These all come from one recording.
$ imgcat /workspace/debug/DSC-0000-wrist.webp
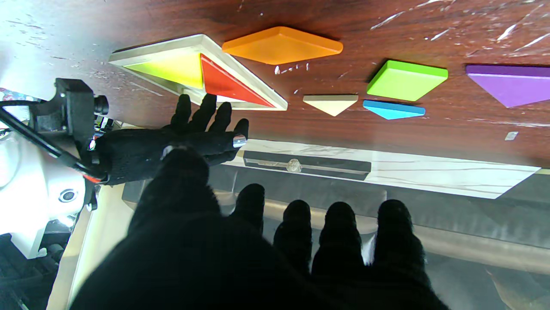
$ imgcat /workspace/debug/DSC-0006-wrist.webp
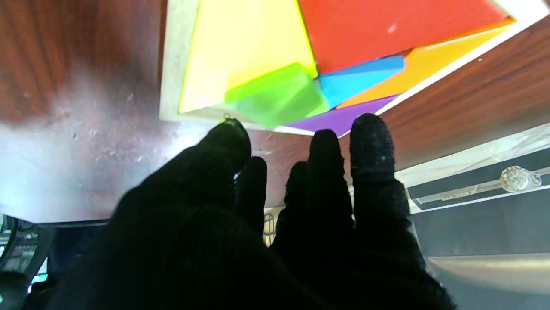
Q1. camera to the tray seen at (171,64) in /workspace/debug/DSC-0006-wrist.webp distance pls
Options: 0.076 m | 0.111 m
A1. 0.111 m

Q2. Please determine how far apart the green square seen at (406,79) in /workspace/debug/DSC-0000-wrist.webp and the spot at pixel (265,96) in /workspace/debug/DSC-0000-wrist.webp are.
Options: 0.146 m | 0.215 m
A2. 0.146 m

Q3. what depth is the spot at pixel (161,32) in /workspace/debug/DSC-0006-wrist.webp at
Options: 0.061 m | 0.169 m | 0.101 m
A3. 0.101 m

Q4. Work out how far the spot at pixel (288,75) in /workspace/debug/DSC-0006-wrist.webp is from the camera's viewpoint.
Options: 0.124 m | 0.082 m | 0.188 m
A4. 0.124 m

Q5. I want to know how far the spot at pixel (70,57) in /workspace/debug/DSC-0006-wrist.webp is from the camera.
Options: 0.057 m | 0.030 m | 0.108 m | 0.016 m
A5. 0.108 m

